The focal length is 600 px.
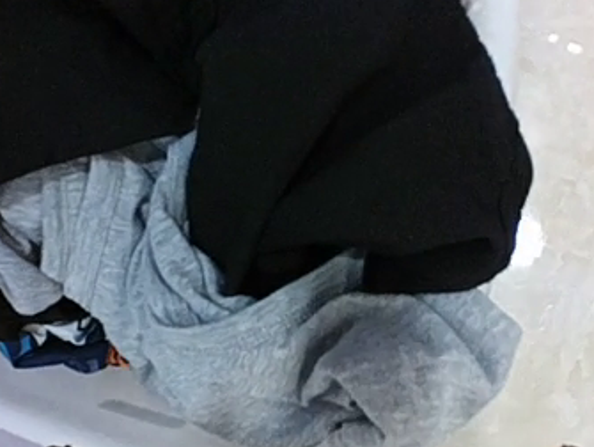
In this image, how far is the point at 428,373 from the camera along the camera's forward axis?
18.5cm

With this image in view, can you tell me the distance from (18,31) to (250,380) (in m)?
0.17

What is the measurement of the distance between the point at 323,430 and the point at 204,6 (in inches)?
6.59

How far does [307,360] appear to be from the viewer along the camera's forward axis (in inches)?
8.80

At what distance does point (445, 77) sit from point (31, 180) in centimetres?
18.1

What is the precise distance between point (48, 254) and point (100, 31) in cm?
10.6

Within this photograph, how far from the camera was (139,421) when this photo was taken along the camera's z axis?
0.27 metres

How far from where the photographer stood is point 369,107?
0.644 feet

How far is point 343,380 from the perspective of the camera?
18.7cm

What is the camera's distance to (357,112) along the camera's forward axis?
19.7cm

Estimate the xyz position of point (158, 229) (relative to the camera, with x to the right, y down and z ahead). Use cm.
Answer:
(-5.3, 0.3, 23.0)

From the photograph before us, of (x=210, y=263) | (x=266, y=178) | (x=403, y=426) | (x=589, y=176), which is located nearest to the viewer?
(x=403, y=426)

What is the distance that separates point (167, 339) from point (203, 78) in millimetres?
101

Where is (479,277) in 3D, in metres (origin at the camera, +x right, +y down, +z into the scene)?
(0.061, 0.019, 0.196)

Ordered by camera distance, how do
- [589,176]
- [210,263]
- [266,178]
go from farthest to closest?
[589,176] → [210,263] → [266,178]

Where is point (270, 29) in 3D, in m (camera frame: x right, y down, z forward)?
(-0.010, -0.068, 0.205)

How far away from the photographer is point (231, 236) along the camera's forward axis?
218 millimetres

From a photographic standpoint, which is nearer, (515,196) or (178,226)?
(515,196)

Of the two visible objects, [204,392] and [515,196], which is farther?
[204,392]

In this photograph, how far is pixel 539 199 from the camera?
1.128 feet

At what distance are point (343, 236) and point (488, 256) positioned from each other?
0.05 m

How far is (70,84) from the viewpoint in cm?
22.4
